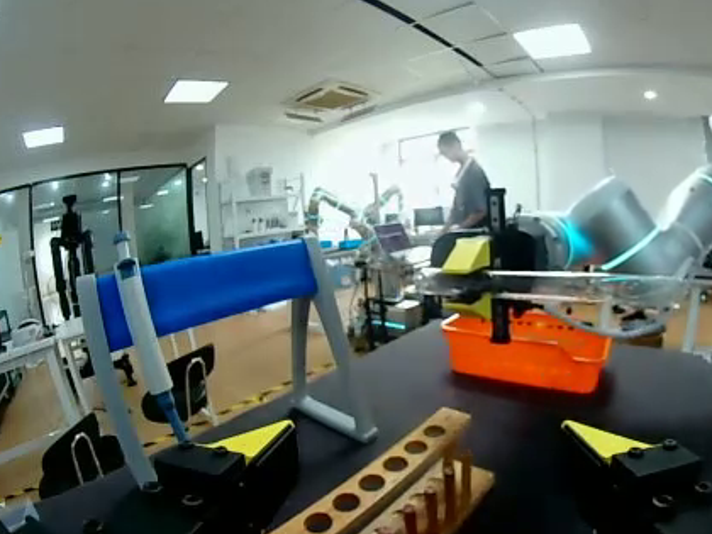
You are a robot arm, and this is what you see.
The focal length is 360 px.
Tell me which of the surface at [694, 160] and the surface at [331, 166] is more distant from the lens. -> surface at [331, 166]
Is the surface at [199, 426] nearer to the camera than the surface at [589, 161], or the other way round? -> surface at [199, 426]
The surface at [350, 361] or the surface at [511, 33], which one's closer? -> surface at [350, 361]
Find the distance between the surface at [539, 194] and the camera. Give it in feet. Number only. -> 15.5
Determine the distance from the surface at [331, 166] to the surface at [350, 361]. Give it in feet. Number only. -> 18.4
